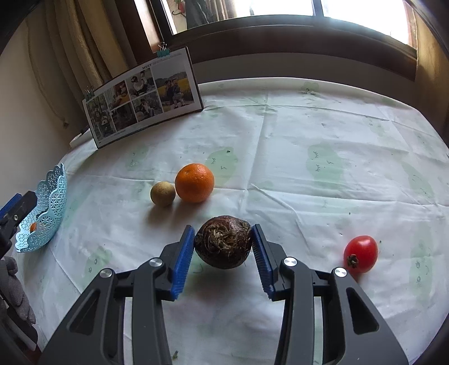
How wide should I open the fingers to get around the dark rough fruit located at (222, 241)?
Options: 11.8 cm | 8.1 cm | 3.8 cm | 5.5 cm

3.8 cm

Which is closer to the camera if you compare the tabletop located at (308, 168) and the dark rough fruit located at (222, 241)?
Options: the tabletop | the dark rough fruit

the dark rough fruit

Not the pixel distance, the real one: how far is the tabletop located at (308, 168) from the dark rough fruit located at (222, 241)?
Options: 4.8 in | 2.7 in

4.8 in

